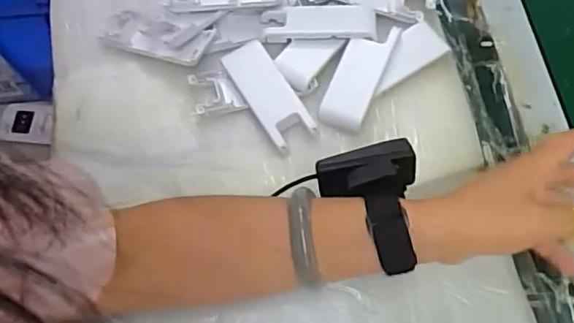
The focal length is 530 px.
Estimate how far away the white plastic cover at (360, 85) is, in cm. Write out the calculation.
Edges: (393, 26), (348, 131)
Real size ≈ 9.6 cm
Apparent size = sqrt((393 - 348)^2 + (131 - 26)^2) = 114 px
Distance from the camera = focal length * real size / apparent size = 530 * 9.6 / 114 = 44.6 cm
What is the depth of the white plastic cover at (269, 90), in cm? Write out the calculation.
Edges: (222, 56), (288, 153)
Real size ≈ 9.9 cm
Apparent size = sqrt((288 - 222)^2 + (153 - 56)^2) = 117 px
Distance from the camera = focal length * real size / apparent size = 530 * 9.9 / 117 = 44.8 cm
